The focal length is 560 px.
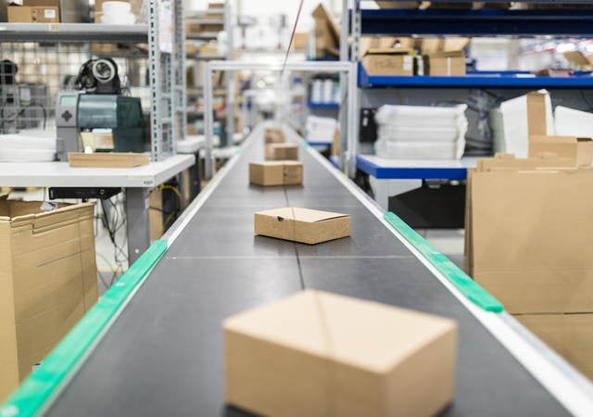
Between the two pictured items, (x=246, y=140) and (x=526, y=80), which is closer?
(x=526, y=80)

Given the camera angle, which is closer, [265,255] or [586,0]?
[265,255]

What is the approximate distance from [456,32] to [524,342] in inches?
118

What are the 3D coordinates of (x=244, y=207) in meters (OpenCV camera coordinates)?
(-0.19, -0.01, 2.01)

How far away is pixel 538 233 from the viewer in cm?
195

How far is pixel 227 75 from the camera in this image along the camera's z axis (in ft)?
17.4

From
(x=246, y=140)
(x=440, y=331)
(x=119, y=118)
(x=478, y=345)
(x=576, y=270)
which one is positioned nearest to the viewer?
(x=440, y=331)

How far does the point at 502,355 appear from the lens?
78cm

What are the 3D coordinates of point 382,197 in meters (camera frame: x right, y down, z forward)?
(0.39, -0.05, 2.55)

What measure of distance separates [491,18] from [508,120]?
2.98 feet

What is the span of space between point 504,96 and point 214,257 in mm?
2557

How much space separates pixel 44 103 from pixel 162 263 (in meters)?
2.42

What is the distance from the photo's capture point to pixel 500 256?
1.96 m

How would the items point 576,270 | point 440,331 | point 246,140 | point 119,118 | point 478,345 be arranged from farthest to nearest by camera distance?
point 246,140 → point 119,118 → point 576,270 → point 478,345 → point 440,331

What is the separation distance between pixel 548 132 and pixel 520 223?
96cm

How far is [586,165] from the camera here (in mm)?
2188

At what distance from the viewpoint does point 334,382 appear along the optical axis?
57 cm

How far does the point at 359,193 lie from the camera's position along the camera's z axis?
2348mm

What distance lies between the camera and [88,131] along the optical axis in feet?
7.66

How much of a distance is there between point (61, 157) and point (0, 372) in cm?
109

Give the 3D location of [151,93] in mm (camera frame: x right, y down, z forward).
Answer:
(-616, -490, 2367)

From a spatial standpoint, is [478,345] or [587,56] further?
[587,56]

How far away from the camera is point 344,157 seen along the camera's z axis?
11.1 ft
